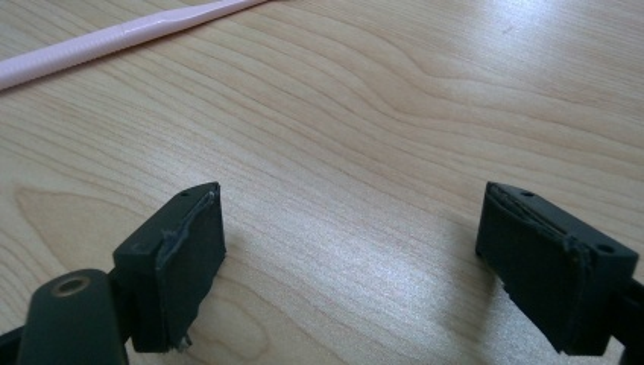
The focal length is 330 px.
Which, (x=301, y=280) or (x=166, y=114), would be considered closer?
(x=301, y=280)

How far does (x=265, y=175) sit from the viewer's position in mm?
117

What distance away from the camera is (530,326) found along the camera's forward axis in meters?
0.093

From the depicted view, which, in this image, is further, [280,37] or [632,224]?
[280,37]

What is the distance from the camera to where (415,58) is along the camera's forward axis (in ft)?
0.475

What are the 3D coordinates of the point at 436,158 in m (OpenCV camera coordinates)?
(0.042, -0.008, 0.120)

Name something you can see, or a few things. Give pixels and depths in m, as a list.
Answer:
- toothbrush handle [114,37]: 0.143 m

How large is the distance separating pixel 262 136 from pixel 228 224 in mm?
36

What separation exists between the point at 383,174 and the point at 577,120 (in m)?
0.081

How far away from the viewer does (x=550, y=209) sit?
0.073 metres

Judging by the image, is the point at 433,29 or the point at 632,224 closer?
the point at 632,224

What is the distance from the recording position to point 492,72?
14.0 centimetres

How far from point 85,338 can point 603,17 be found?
22.5 centimetres

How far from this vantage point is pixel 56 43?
141mm

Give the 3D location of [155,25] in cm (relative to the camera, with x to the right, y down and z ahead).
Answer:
(-7.5, -7.1, 14.8)

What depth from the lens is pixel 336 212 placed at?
11.0 centimetres

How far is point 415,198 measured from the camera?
11.2 cm

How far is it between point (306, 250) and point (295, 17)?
0.115 m
